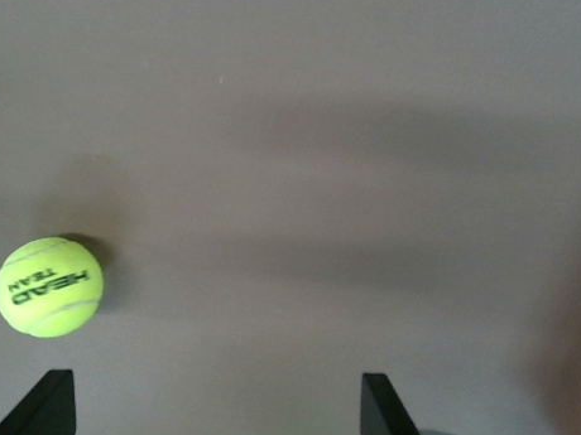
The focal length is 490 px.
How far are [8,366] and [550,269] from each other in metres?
0.438

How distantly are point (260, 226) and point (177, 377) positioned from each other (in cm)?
16.0

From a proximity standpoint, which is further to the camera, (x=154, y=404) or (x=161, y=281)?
(x=154, y=404)

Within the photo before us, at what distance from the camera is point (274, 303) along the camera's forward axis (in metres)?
0.377

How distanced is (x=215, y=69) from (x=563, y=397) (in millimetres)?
391

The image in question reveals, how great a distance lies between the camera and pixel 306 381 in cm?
41.3

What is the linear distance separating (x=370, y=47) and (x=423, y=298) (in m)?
0.191

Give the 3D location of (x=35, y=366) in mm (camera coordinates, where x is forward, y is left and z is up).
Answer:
(398, 215, -126)

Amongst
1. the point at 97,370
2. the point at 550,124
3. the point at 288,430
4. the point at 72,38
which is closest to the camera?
the point at 72,38

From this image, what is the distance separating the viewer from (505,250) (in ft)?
1.192

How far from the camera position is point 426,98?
0.312 metres

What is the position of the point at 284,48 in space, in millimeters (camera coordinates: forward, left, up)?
(294, 4, 103)

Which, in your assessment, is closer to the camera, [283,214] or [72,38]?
[72,38]

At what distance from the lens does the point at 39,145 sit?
314mm

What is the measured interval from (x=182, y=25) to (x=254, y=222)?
0.454ft

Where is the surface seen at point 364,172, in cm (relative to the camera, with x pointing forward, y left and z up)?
(33.2, -4.9, 3.1)

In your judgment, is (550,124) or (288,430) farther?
(288,430)

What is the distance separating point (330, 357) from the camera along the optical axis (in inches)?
15.85

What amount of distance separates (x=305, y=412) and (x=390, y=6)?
0.330m

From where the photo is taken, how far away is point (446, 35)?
0.969 ft

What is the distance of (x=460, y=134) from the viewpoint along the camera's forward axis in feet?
1.060

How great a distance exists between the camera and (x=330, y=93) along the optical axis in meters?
0.308

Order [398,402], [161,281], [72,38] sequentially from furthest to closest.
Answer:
[161,281] → [72,38] → [398,402]
